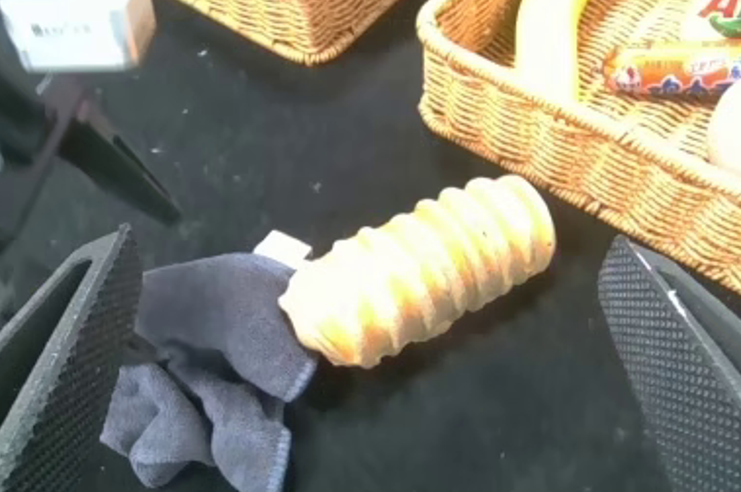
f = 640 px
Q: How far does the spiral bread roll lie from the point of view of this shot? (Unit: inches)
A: 11.2
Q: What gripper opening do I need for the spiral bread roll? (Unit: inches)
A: 2.3
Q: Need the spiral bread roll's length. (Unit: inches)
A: 5.4
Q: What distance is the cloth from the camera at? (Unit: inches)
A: 12.0
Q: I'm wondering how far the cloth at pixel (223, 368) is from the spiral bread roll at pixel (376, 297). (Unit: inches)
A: 3.2
